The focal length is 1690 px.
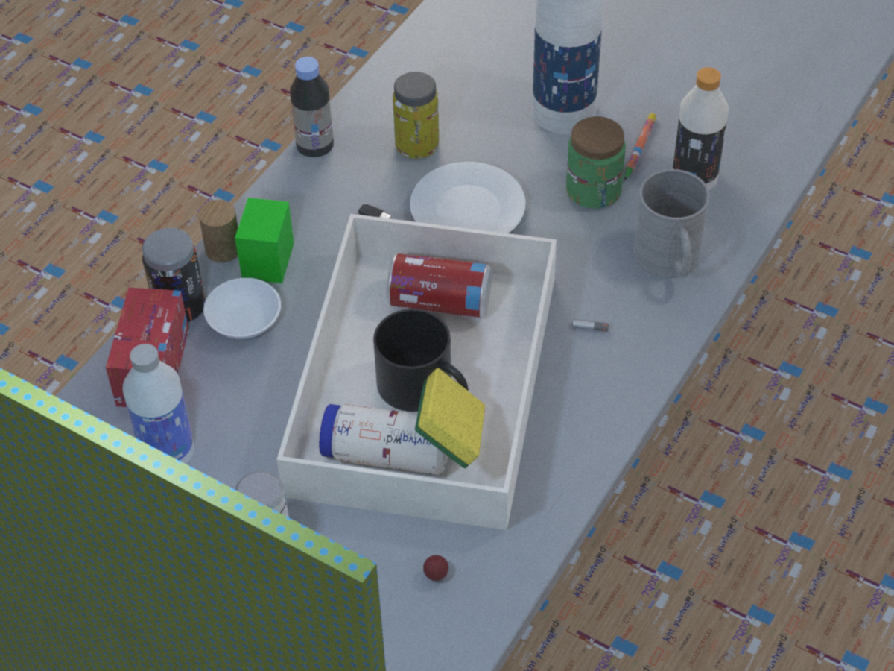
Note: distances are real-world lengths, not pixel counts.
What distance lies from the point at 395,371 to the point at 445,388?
68 mm

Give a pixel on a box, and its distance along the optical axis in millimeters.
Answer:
(149, 326), 2005 millimeters

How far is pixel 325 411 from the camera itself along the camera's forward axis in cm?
193.4

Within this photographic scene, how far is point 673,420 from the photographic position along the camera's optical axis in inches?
114.94

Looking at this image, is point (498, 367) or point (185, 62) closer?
point (498, 367)

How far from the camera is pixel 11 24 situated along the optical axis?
3606 millimetres

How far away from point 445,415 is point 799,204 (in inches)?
25.81

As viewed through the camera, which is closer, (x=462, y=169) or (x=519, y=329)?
(x=519, y=329)

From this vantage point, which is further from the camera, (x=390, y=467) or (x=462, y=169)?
(x=462, y=169)

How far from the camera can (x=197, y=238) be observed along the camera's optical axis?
3.21 m

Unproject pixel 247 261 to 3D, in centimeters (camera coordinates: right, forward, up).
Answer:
(-25.0, 212.4, 9.3)

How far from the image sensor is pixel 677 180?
2122 millimetres

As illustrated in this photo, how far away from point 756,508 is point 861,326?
0.45m

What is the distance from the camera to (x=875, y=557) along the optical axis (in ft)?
8.99

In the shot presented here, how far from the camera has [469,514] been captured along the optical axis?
1898 mm

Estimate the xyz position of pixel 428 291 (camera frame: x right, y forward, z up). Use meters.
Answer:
(-0.023, 2.063, 0.053)

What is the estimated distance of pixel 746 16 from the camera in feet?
8.07

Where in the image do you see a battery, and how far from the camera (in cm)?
[590, 325], 208.4 cm

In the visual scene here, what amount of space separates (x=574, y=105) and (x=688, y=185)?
0.23 metres
